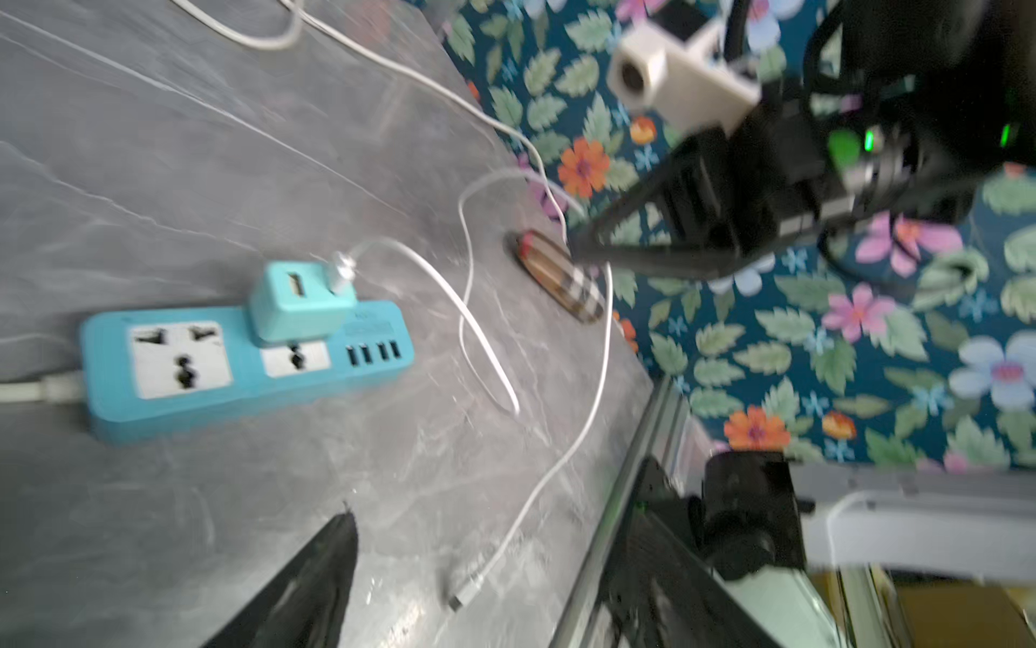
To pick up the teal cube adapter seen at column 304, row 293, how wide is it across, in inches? 2.1 in
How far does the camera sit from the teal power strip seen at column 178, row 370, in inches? 6.7 in
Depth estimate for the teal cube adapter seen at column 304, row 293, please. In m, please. 0.179 m
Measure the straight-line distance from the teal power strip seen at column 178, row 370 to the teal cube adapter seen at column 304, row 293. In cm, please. 6.4 cm
